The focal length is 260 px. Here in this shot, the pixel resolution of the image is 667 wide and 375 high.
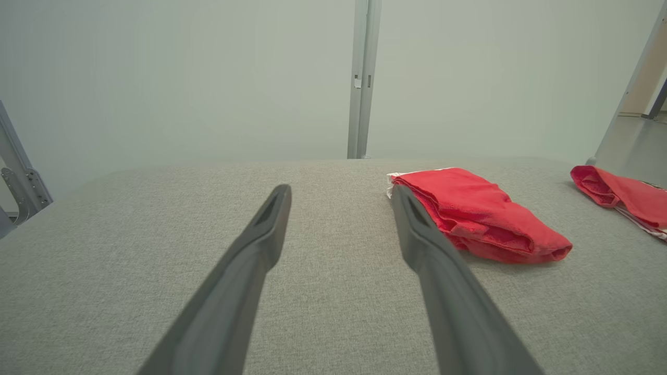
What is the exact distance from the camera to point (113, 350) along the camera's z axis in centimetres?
18.9

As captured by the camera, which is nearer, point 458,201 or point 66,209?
point 458,201

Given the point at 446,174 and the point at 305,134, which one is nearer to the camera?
the point at 446,174

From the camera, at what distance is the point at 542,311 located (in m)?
0.233

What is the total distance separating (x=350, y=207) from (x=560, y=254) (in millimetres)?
246

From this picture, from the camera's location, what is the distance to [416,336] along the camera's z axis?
21.1 centimetres

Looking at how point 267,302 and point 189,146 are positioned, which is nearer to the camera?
point 267,302

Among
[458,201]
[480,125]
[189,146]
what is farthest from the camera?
[480,125]

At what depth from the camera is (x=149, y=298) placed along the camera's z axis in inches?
8.94

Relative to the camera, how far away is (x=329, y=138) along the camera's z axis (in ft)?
2.697

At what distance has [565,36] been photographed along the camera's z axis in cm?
76.3

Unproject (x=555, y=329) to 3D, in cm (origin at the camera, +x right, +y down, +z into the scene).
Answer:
(20.2, 13.7, 22.0)

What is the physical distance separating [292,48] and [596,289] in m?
0.756

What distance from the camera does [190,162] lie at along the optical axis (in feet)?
2.629

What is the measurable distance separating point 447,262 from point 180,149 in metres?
0.876

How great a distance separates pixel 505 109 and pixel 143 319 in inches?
41.54

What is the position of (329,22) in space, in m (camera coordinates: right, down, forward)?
(-0.012, -0.420, 0.673)

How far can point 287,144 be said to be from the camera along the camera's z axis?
813 mm

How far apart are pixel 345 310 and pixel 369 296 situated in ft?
0.091

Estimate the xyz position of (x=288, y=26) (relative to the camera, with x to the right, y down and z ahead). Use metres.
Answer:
(-0.120, -0.405, 0.666)

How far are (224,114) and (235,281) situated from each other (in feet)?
2.548

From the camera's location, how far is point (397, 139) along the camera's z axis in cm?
86.9

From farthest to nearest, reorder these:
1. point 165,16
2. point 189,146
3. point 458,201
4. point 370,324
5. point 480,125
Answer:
1. point 480,125
2. point 189,146
3. point 165,16
4. point 458,201
5. point 370,324
